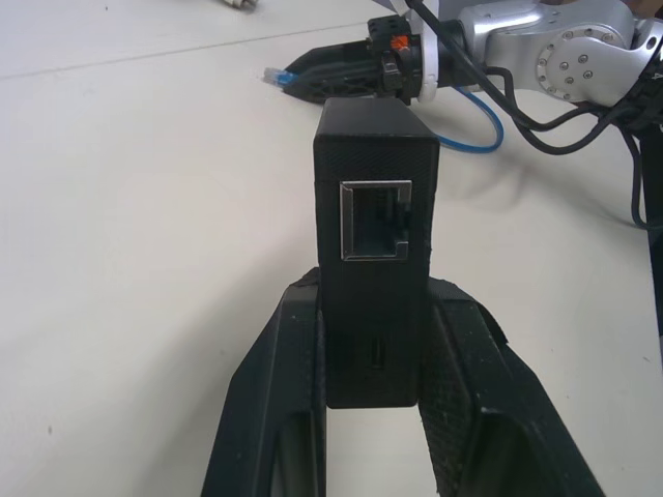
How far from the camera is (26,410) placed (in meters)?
0.123

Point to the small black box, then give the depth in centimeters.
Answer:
(375, 250), 7.4 centimeters

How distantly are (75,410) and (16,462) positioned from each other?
1.8 centimetres

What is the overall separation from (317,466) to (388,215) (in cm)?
4.3

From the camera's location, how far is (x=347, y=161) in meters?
0.071

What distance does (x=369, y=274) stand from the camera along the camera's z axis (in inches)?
2.98

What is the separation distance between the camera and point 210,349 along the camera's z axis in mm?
155

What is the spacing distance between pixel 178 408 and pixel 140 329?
0.111 ft

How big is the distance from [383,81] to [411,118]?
0.738 ft

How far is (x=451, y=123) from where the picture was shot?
0.376 metres

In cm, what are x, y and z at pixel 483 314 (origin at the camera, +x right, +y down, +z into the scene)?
(2.8, 1.2, 7.5)

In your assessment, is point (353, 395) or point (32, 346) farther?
point (32, 346)

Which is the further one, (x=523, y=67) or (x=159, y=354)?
(x=523, y=67)

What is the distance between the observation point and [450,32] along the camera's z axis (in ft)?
0.922

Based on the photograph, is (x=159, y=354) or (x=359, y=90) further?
(x=359, y=90)

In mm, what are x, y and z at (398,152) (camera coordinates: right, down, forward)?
(12, -17, 70)

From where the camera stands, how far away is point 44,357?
0.135 m

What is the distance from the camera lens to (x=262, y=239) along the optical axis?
0.659 ft
